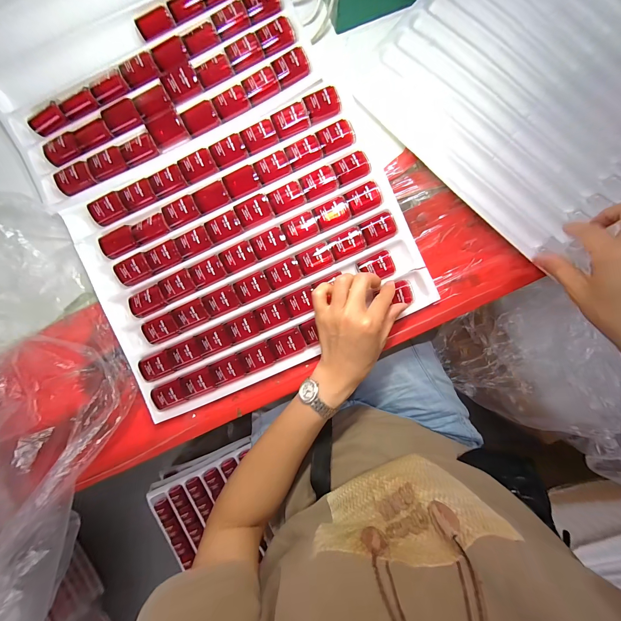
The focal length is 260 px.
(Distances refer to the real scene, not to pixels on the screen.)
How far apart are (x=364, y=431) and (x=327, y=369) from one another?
0.400 feet

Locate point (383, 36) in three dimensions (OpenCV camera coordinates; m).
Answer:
(0.091, -0.340, 0.325)

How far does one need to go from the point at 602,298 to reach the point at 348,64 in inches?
14.97

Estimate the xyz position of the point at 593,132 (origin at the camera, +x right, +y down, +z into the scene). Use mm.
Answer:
(338, -212, 312)

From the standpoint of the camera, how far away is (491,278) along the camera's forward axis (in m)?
0.325

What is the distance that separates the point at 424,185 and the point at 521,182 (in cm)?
10.9

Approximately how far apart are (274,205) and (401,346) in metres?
0.262

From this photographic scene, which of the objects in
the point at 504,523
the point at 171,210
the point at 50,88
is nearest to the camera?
the point at 504,523

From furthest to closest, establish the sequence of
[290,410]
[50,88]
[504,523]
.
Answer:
[50,88]
[290,410]
[504,523]

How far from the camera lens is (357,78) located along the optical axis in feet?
1.096

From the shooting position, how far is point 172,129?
12.92 inches

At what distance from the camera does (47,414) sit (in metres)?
0.309

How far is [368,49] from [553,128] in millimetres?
245

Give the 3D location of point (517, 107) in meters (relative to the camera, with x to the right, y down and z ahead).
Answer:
(0.250, -0.245, 0.317)

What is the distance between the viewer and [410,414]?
0.381 metres

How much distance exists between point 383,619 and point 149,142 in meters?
0.499

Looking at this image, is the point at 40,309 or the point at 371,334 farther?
the point at 40,309

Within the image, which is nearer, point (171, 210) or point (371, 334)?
point (371, 334)

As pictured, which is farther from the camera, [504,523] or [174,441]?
[174,441]

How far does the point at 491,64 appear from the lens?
0.321 m

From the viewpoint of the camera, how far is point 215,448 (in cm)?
64.7

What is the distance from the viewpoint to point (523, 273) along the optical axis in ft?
1.036

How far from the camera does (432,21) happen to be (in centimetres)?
32.2
